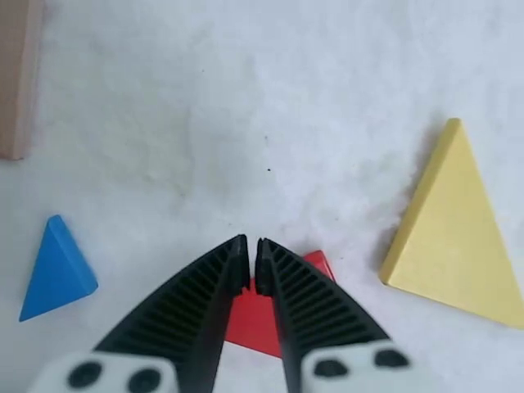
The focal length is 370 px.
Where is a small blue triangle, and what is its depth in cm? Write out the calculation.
Pixel: (57, 270)
Opposite edges: (34, 266), (97, 285)
Apparent span = √((97 − 34)² + (285 − 266)²) = 66 px
Actual span ≈ 2.6 cm
Depth = focal length × actual span / apparent span = 370 × 2.6 / 66 = 14.6 cm
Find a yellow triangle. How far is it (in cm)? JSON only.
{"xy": [458, 229], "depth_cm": 14.2}
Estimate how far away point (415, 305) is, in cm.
16.2
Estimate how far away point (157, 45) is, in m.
0.136
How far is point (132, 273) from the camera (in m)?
0.158
